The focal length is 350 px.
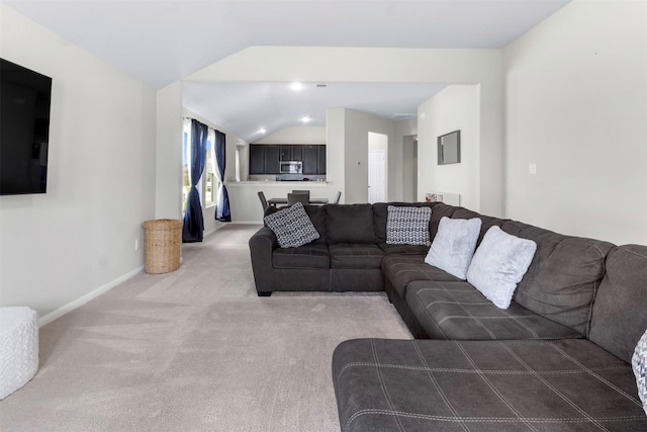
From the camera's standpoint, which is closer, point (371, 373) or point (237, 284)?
point (371, 373)

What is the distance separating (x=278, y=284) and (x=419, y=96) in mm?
4975

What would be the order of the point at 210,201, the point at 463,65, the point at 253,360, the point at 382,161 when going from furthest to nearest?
the point at 382,161, the point at 210,201, the point at 463,65, the point at 253,360

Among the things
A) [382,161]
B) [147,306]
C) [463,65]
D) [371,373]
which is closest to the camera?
[371,373]

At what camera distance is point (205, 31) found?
359cm

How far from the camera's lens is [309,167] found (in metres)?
10.6

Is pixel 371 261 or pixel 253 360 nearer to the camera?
pixel 253 360

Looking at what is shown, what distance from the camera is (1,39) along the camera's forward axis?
233cm

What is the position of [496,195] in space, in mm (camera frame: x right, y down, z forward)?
(2258, -263, 4578)

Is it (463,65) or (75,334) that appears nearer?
(75,334)

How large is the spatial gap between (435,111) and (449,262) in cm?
464

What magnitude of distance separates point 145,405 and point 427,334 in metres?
1.50

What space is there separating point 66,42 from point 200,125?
331cm

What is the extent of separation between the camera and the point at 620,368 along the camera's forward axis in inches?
50.3

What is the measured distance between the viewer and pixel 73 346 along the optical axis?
2.34m

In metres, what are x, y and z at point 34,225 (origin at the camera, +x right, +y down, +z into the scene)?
(-2.14, 0.07, 2.61)

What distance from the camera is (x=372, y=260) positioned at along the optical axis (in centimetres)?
334

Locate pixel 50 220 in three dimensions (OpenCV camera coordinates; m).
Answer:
(-2.14, 0.03, 2.75)

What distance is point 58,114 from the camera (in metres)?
2.81

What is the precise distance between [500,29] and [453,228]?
2.68 meters

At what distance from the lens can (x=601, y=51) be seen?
3014 millimetres

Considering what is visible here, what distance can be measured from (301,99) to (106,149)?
4.39 metres

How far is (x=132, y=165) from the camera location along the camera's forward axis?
3.96m
